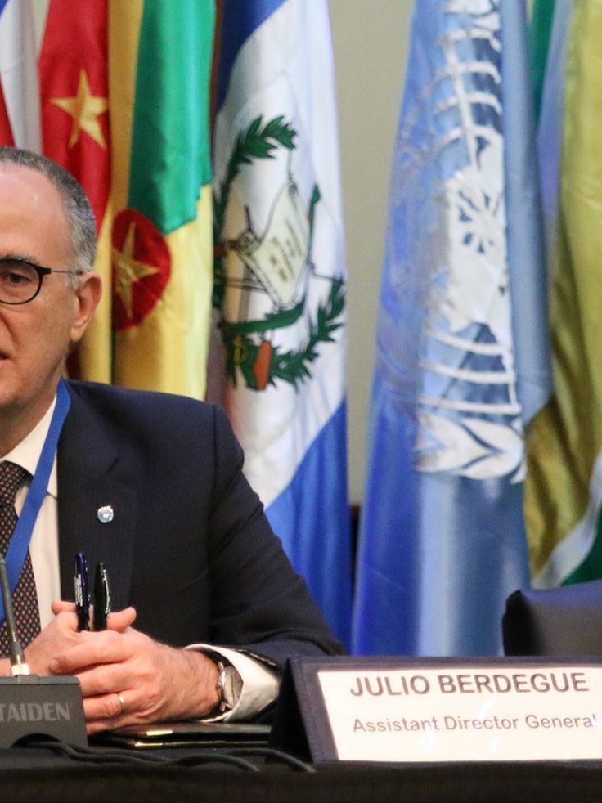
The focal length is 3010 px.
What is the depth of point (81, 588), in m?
3.93
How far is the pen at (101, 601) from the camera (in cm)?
389.1
